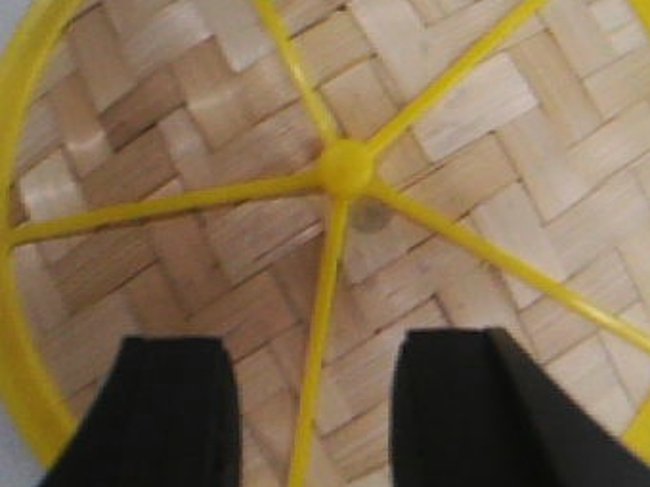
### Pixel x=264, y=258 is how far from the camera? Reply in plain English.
Somewhere near 24.1 centimetres.

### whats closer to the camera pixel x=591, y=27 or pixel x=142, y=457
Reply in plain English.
Pixel x=142, y=457 is nearer.

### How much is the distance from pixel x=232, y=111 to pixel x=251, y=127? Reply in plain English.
I get 0.7 centimetres.

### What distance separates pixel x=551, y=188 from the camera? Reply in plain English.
It's about 24.7 centimetres away.

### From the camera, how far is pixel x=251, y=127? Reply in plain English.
The camera is 24.5 centimetres from pixel x=251, y=127.

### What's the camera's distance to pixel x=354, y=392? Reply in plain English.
24.2 centimetres, roughly.

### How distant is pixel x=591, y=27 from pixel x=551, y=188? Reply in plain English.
About 4.9 centimetres.

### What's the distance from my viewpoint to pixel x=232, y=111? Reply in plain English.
Roughly 24.7 centimetres from the viewpoint.

